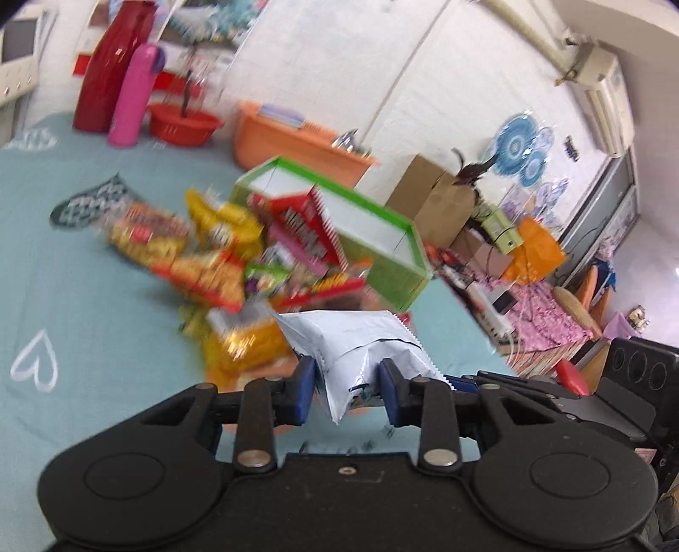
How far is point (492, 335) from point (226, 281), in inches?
29.1in.
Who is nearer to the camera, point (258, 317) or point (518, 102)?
Point (258, 317).
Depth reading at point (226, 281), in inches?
9.3in.
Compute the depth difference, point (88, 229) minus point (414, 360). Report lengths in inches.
4.1in.
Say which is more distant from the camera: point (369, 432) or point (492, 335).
Point (492, 335).
